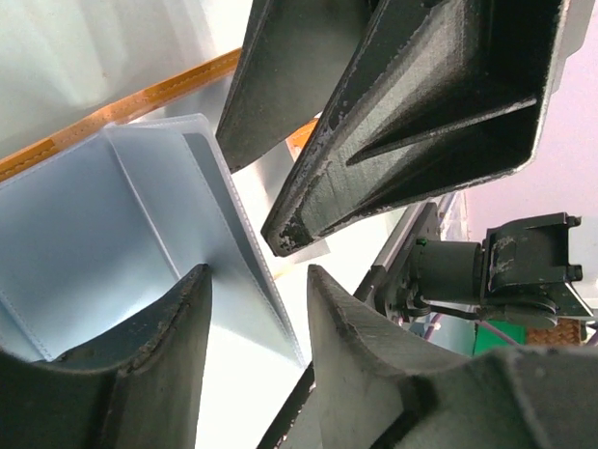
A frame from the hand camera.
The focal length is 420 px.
(1) What is the depth value of pixel 179,42? Answer in inches.
Solution: Somewhere near 6.9 in.
(2) Which of these two is further from the camera: pixel 244,148, pixel 574,97?
Solution: The farther one is pixel 574,97.
(3) Can you estimate how far pixel 244,148 is from pixel 419,424? Answer in inches.
Solution: Roughly 4.8 in in a straight line.
(4) i need the depth for pixel 258,247
Answer in inches.
Solution: Roughly 4.5 in from the viewpoint.
(5) From the camera's point of view, which is nearer: pixel 557,106 or pixel 26,418?
Solution: Pretty sure it's pixel 26,418.
